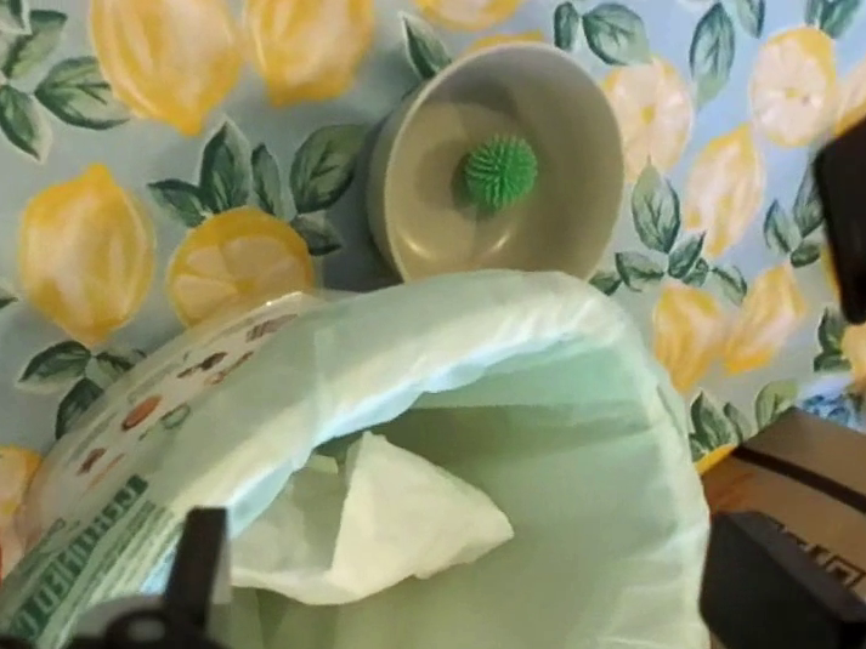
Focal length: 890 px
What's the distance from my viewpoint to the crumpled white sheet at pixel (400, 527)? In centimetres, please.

36.2 cm

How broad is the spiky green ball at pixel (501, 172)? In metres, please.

0.044 m

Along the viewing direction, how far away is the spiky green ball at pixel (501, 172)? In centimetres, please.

48.1 cm

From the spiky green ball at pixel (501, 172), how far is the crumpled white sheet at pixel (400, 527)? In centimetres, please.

22.6 cm

